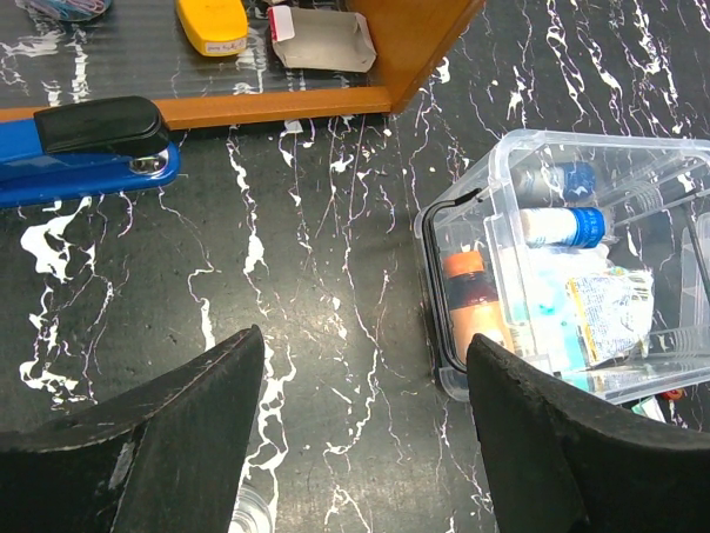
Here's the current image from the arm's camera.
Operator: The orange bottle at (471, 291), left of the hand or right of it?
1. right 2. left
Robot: 1
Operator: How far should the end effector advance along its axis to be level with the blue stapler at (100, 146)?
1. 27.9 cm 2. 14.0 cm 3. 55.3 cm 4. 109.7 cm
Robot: 2
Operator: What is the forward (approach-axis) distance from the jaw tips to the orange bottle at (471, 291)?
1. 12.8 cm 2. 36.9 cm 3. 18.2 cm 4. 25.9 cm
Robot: 1
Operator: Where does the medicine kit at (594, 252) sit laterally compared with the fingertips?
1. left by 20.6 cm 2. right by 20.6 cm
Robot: 2
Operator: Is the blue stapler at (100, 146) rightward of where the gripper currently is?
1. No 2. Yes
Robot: 1
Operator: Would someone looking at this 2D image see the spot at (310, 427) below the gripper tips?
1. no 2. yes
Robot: 2
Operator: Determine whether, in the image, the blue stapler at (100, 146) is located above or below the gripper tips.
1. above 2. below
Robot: 1
